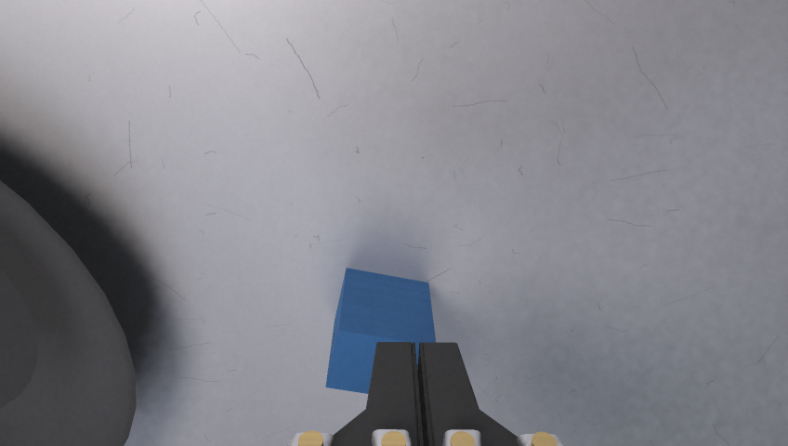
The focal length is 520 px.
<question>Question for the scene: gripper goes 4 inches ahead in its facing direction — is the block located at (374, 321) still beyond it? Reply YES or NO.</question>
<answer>NO</answer>
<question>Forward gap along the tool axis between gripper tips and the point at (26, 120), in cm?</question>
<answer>7.2 centimetres more.</answer>
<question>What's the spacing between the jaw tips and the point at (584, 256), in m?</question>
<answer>The fingertips are 0.101 metres from the point at (584, 256).</answer>
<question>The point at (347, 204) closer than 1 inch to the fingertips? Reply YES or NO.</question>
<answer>NO</answer>
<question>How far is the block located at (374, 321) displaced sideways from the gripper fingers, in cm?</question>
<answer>From here, 1.1 centimetres left.</answer>
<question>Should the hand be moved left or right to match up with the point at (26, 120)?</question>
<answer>From what I can see, left.</answer>
